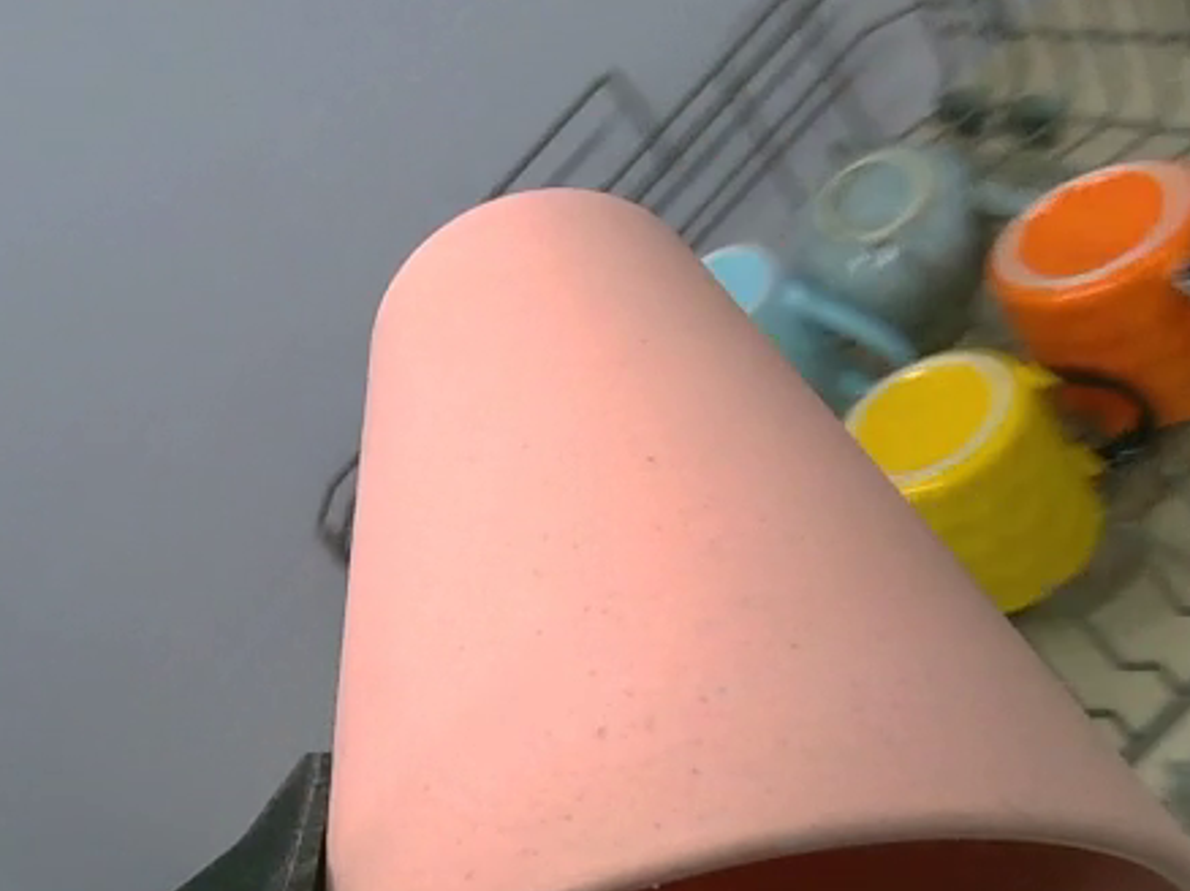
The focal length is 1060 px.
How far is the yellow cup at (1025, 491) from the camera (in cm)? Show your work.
True span ≈ 11.0 cm
Opposite edges: (916, 362), (1085, 561)
Span in pixels = √((1085 − 916)² + (561 − 362)²) = 261 px
Depth = focal length × true span / span in pixels = 1060 × 11.0 / 261 = 44.7 cm
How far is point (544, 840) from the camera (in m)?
0.080
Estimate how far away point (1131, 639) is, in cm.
46.5
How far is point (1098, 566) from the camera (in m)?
0.491
